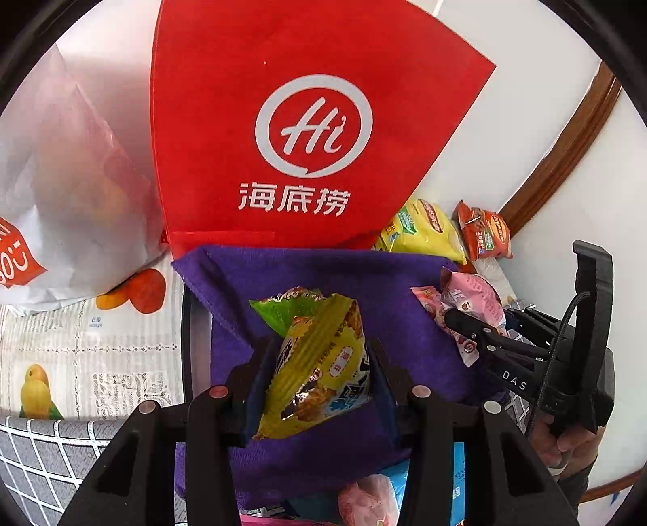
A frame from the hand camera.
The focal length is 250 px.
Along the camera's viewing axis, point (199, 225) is 7.6 inches out.
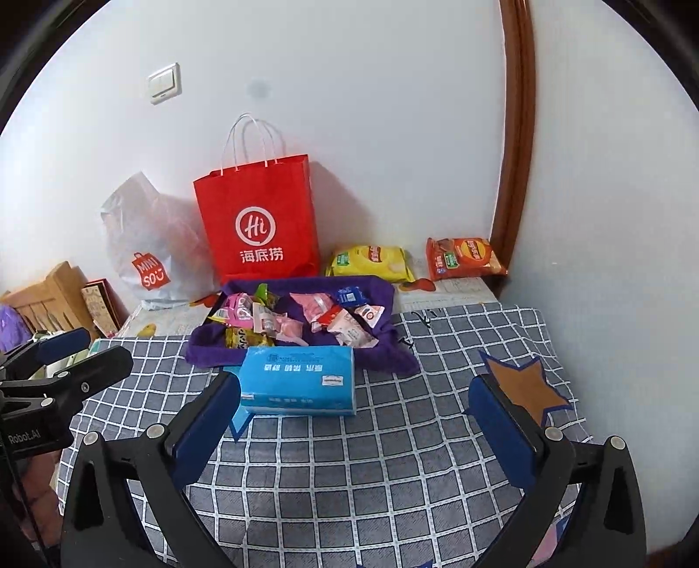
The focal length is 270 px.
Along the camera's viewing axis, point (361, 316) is 18.4 inches out.
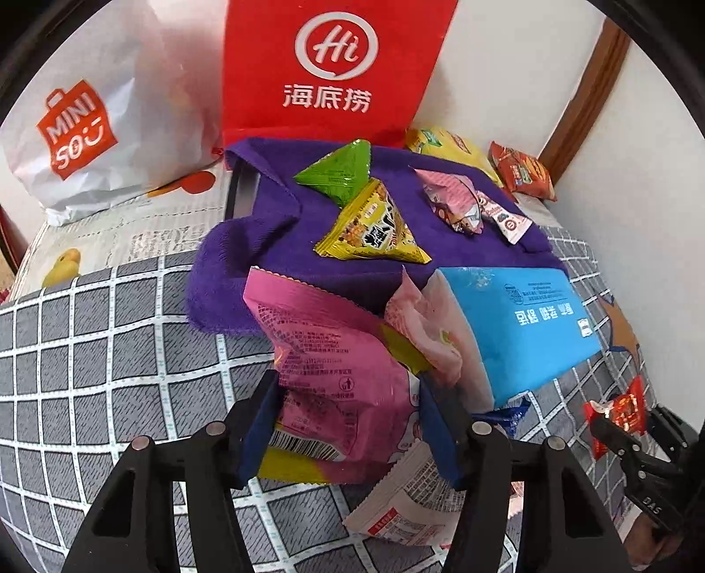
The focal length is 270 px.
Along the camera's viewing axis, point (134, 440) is 2.3 inches out.
